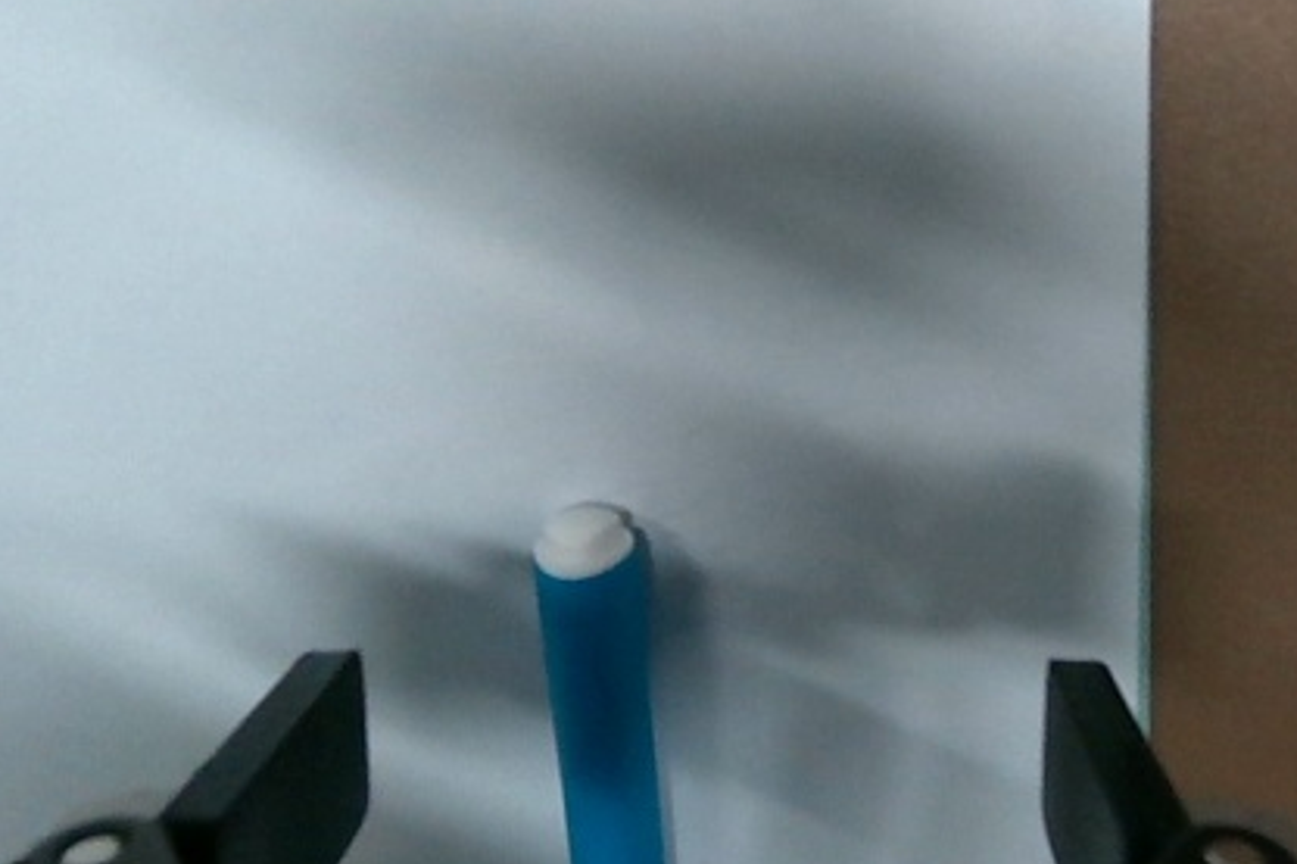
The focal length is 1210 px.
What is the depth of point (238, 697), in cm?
20.1
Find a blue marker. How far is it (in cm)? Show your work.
Location: (590, 559)
Opposite edges: (559, 754), (653, 748)
Span in pixels = √((653 − 559)² + (754 − 748)²) = 94 px
Physical span ≈ 1.5 cm
Distance from the camera = focal length × physical span ÷ span in pixels = 1210 × 1.5 ÷ 94 = 19.3 cm
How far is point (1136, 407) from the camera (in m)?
0.183
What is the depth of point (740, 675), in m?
0.196
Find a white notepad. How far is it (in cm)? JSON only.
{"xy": [472, 14], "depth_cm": 17.3}
